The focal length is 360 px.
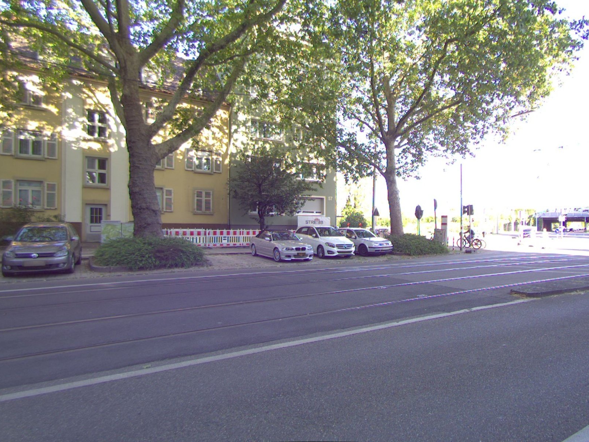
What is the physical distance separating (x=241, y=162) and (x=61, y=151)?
11417 millimetres

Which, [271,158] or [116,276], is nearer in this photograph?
[116,276]

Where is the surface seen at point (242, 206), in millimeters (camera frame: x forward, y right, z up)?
(28582, -3968, 1100)

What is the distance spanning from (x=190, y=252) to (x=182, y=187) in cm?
1400

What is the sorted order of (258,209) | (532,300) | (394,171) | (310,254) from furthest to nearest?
(258,209)
(394,171)
(310,254)
(532,300)

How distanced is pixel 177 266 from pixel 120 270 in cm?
181

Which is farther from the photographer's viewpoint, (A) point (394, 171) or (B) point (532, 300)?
(A) point (394, 171)

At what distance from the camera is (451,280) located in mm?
9104

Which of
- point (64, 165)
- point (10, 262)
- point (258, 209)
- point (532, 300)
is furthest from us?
point (258, 209)

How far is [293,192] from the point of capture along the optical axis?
27.0 meters

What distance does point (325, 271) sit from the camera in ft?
35.6

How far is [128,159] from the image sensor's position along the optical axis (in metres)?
14.5

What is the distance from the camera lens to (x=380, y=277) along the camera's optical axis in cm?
957

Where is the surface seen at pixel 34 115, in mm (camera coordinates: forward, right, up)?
(22777, -15465, 6055)

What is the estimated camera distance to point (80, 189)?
23.7m

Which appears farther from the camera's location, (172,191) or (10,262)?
(172,191)

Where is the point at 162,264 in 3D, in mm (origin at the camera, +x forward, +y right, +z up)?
(13344, -4704, -1490)

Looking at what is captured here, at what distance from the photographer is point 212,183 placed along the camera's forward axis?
27922mm

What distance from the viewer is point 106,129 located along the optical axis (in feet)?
80.2

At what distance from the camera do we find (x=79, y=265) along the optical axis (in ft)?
44.1

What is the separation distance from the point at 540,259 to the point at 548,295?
926 cm

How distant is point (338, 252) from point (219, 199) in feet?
44.6

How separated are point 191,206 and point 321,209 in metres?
11.2
